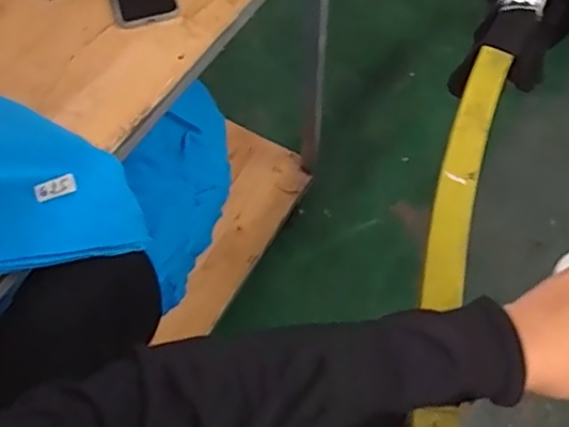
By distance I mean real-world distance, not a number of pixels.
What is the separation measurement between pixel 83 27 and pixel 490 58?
20.68 inches

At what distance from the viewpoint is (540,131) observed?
1.506m

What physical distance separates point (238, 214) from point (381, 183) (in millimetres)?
397

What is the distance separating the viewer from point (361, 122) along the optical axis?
5.373 feet

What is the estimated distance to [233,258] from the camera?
1.230 m

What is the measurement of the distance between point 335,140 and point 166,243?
79.5cm

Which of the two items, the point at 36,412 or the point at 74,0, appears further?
the point at 74,0

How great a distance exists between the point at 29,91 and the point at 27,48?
65 millimetres

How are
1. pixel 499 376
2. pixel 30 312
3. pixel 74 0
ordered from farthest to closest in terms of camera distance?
pixel 74 0
pixel 30 312
pixel 499 376

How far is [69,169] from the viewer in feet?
1.812

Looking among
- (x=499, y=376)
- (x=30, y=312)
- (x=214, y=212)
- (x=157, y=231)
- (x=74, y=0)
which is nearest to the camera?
(x=499, y=376)

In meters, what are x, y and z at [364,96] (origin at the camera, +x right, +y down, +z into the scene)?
(0.226, -0.338, 1.688)

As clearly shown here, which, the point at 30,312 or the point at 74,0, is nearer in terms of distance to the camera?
the point at 30,312

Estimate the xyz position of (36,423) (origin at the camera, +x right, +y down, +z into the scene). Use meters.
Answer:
(-0.122, 0.100, 0.318)

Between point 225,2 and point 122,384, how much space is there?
19.13 inches

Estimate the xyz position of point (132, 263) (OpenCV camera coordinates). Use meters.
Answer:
(-0.162, 0.048, 0.663)

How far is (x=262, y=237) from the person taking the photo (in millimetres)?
1292

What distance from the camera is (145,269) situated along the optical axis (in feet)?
2.212

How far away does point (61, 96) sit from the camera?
62.5cm

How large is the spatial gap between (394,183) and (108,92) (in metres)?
1.002

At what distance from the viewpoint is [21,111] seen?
55.7 centimetres

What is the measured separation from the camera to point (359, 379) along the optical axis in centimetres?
38.8
